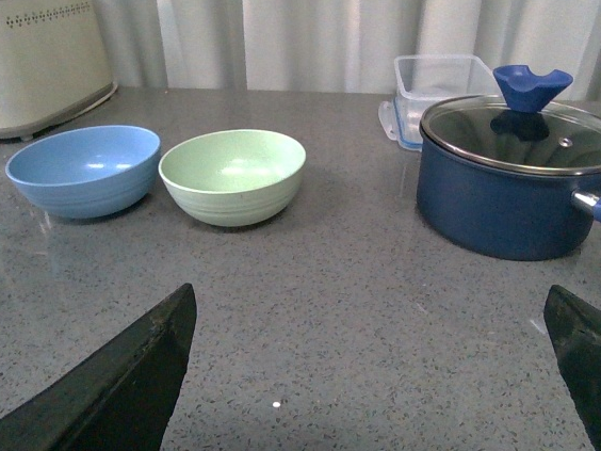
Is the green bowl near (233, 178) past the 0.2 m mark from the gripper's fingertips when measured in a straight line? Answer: yes
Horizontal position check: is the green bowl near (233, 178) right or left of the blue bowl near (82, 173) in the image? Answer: right
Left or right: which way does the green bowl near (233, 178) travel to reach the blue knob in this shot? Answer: right
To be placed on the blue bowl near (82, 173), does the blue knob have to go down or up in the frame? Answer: down
